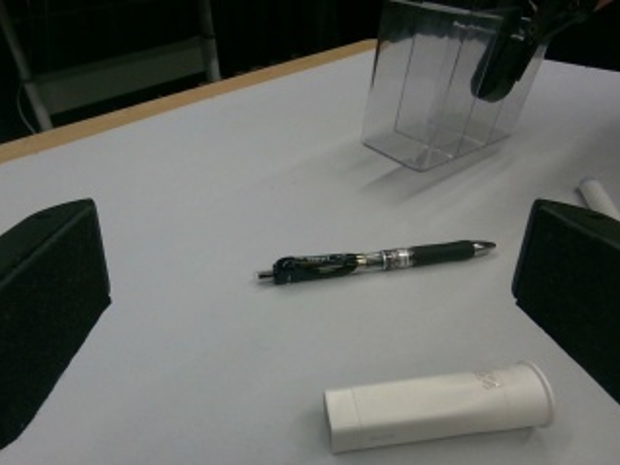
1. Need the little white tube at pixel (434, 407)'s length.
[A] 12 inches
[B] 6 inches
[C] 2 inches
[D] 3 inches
[D] 3 inches
